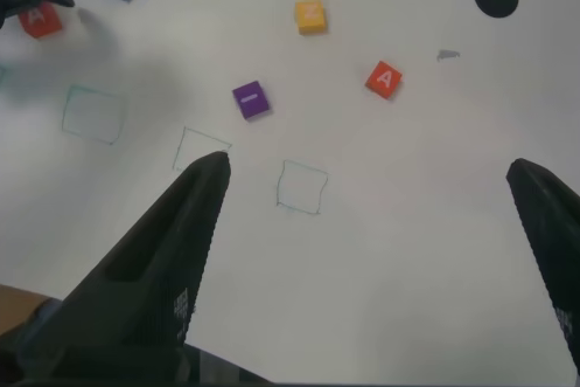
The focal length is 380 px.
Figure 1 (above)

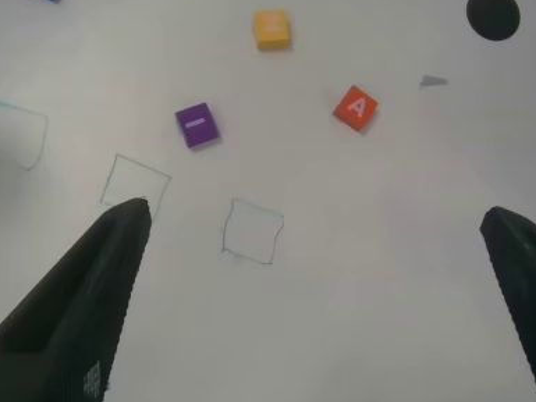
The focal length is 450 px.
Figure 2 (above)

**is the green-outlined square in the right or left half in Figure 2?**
left

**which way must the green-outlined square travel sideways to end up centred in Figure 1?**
right

